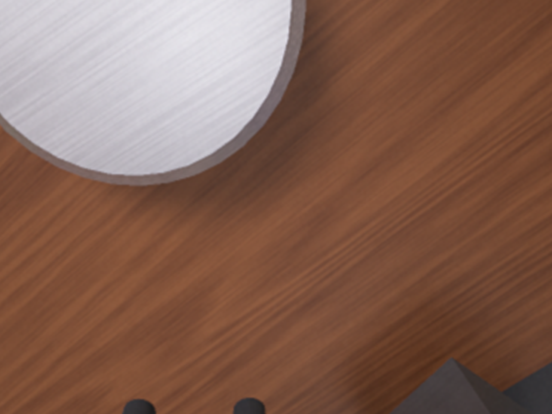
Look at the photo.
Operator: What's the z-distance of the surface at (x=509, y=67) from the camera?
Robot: 15.9 cm from the camera.
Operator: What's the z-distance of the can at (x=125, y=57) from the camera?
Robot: 11.3 cm from the camera.
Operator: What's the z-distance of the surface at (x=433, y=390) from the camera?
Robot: 19.2 cm from the camera.
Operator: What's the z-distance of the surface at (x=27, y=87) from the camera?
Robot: 11.3 cm from the camera.
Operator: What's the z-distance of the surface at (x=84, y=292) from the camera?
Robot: 17.1 cm from the camera.
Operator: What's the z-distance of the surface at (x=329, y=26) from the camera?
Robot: 14.9 cm from the camera.
